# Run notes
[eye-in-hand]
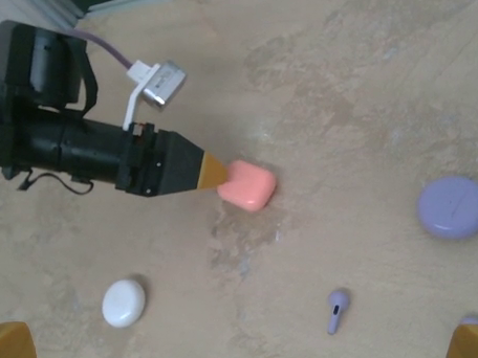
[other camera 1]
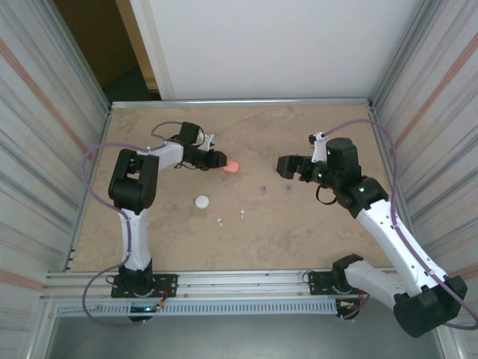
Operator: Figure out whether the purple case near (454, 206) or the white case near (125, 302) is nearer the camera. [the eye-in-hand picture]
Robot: purple case
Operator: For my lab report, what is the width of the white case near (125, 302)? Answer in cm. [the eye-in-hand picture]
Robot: 5
